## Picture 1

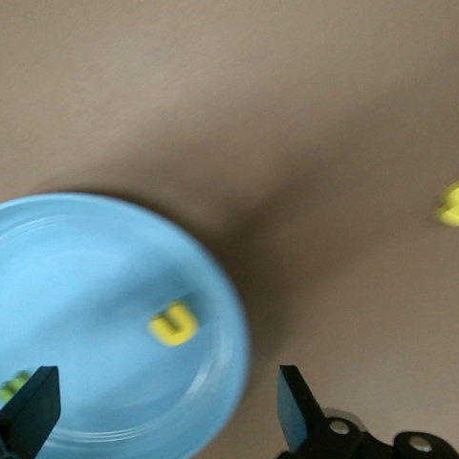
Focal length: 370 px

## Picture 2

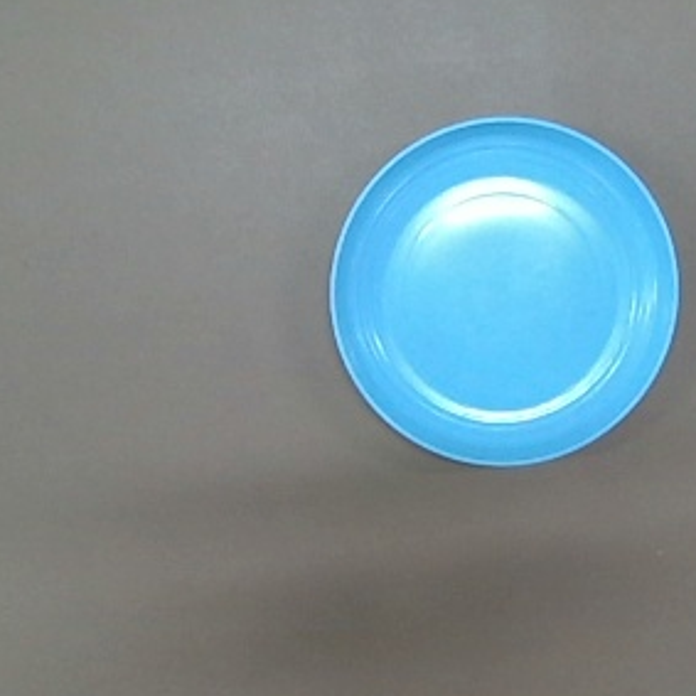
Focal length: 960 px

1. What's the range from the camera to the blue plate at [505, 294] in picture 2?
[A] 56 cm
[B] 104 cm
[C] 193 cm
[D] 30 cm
A
